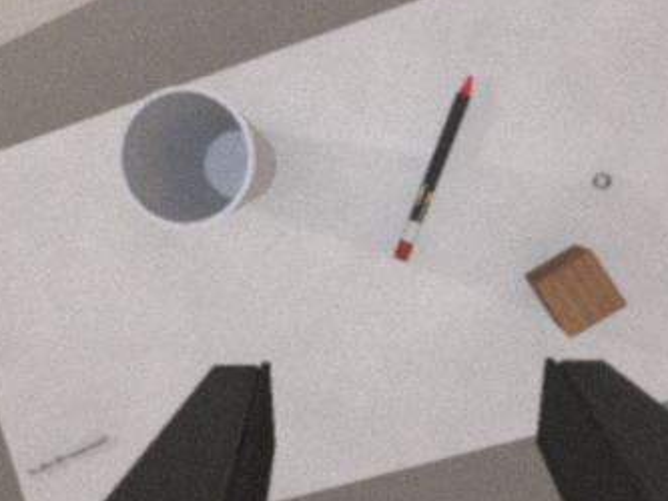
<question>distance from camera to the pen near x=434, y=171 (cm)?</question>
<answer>36.0</answer>
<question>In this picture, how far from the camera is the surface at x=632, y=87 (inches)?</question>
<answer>13.7</answer>
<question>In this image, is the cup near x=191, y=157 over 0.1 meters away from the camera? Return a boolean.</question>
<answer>true</answer>
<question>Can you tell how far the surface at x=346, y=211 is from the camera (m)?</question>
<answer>0.379</answer>
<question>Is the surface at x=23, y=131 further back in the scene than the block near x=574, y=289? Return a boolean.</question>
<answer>true</answer>
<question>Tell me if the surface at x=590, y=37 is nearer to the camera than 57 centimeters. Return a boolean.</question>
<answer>true</answer>
